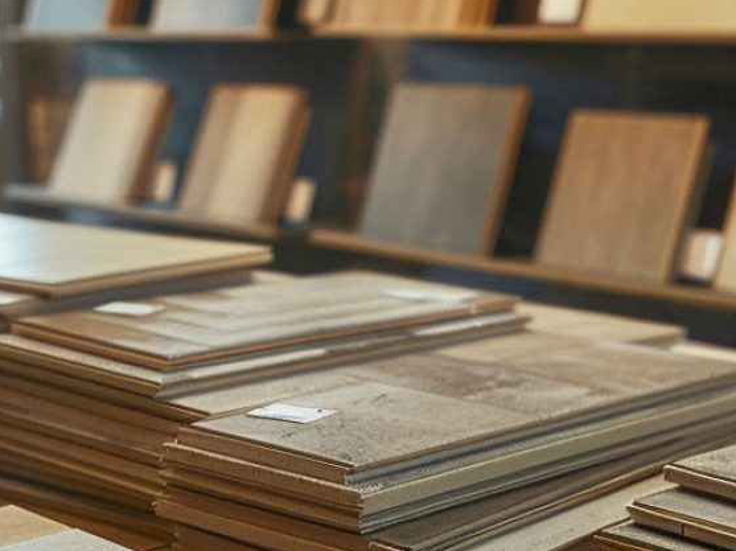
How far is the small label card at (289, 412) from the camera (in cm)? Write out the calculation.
Edge pixels: (252, 409), (327, 417)
Real span ≈ 7.4 cm
Apparent span = √((327 - 252)² + (417 - 409)²) = 75 px
Focal length ≈ 1470 px
Depth = focal length · real span / apparent span = 1470 · 7.4 / 75 = 145.0 cm
